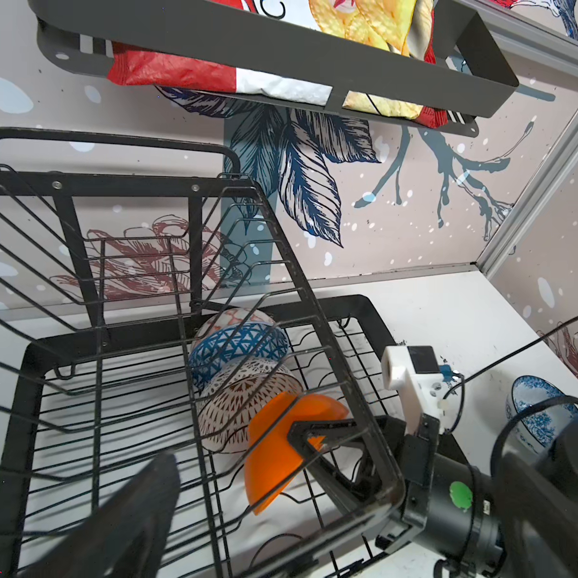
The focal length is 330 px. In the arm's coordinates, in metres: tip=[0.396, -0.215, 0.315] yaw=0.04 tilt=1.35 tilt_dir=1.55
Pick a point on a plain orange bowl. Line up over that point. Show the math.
Plain orange bowl: pixel (278, 461)
Going straight down, the gripper lands at: (283, 548)
Gap right in the image ≈ 0.005 m
Gap up in the image ≈ 0.076 m
Image right, in the arm's axes = (cos(yaw), sin(yaw)) = (cos(0.04), sin(0.04)) = (0.999, 0.040)
Image up, in the arm's axes = (-sin(yaw), cos(yaw)) = (-0.040, 0.999)
Move = gap right × image right + gap up × image up = 0.005 × (0.999, 0.040) + 0.076 × (-0.040, 0.999) = (0.002, 0.076) m
Goal = tip + move = (0.396, -0.215) + (0.002, 0.076) = (0.398, -0.139) m
Length of the move = √(0.002² + 0.076²) = 0.076 m
Lined up already (within 0.02 m)? 0.076 ≥ 0.02, so no
